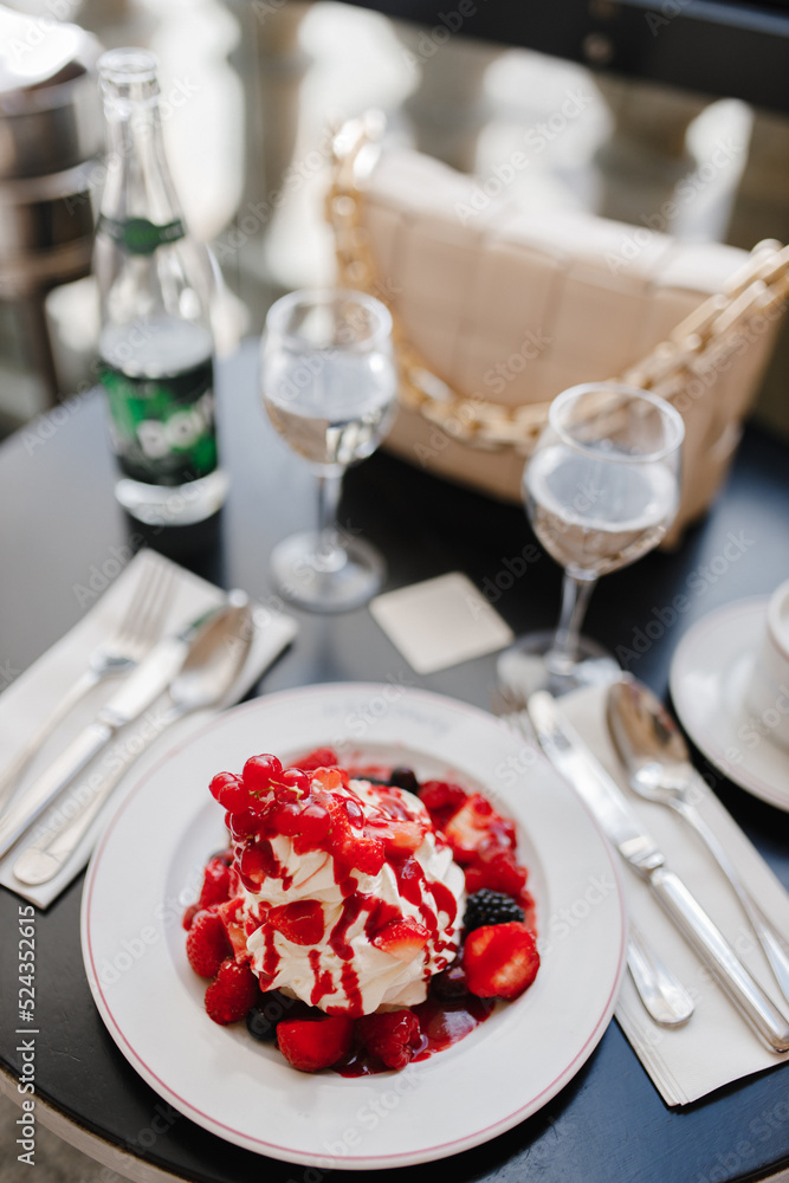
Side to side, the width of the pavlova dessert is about 5.7 inches.
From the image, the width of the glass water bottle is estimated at 2.4 inches.
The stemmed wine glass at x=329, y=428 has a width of 2.5 inches.
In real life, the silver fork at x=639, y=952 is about 6.7 inches long.
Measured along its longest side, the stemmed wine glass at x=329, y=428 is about 7.0 inches.
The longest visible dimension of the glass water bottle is 10.6 inches.
